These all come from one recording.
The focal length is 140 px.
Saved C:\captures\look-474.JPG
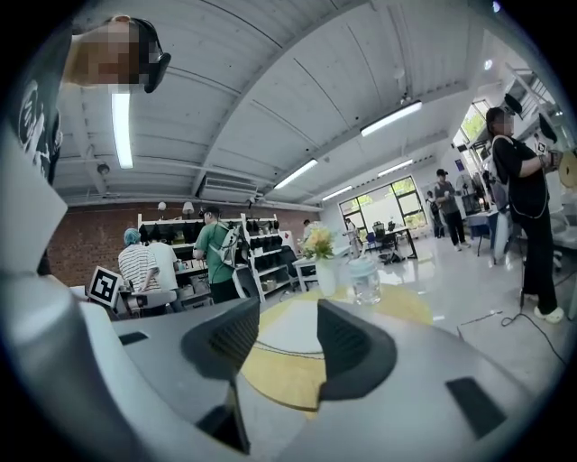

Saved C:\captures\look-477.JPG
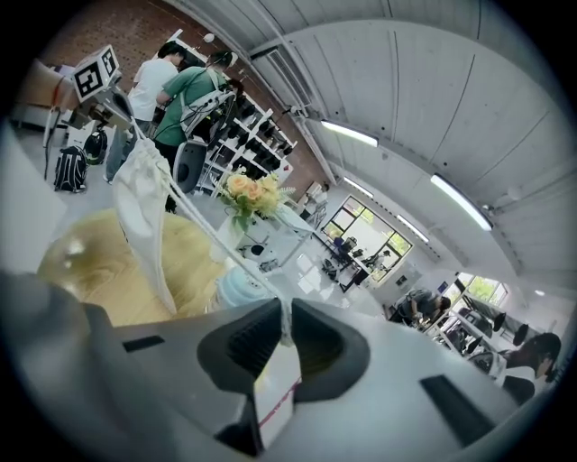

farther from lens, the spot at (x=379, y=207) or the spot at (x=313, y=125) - the spot at (x=379, y=207)
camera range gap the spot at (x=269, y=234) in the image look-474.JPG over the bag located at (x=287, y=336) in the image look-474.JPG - 316 cm
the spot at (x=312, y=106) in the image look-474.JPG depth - 164 cm
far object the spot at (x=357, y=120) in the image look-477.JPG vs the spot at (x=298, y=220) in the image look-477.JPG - the spot at (x=357, y=120) in the image look-477.JPG
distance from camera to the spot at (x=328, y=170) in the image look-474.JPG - 378 cm
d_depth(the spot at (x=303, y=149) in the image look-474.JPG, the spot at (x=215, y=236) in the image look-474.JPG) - 140 cm
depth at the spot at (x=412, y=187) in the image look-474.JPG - 394 cm
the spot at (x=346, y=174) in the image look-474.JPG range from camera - 421 cm
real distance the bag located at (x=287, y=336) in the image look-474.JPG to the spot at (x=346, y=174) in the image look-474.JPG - 486 cm
